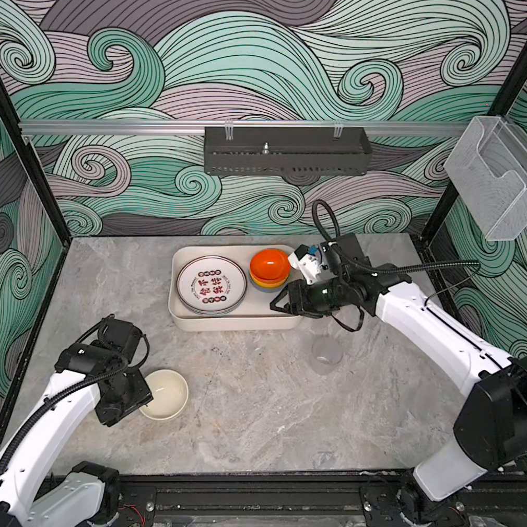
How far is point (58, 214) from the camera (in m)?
1.204
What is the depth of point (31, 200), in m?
1.085
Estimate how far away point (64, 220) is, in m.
1.235
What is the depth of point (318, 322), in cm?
104.7
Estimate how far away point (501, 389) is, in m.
0.435
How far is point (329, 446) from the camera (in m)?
0.830
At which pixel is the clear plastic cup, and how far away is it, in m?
(325, 356), 0.965 m
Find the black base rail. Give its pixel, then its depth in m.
(302, 504), 0.755 m
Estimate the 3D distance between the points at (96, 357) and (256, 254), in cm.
63.8
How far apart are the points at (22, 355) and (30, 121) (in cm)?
61.2
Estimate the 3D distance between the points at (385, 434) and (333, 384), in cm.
15.0
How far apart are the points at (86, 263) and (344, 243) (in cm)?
82.8
